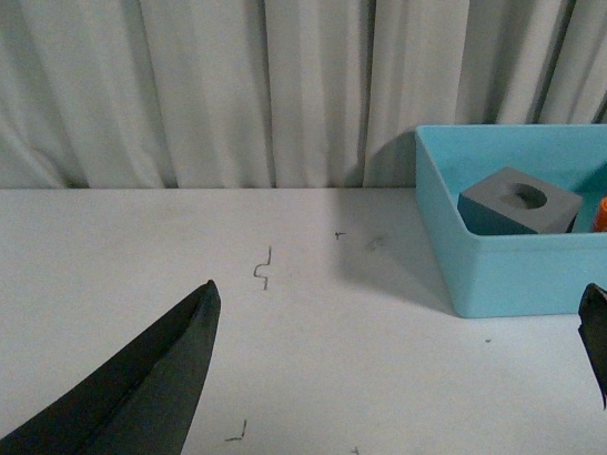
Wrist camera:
[INFO] gap fingertips the blue box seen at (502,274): 0.312 m.
[INFO] fingertip plane to the gray cube seen at (512,202): 0.314 m.
[INFO] the gray cube seen at (512,202) side relative to gripper (left/right): Right.
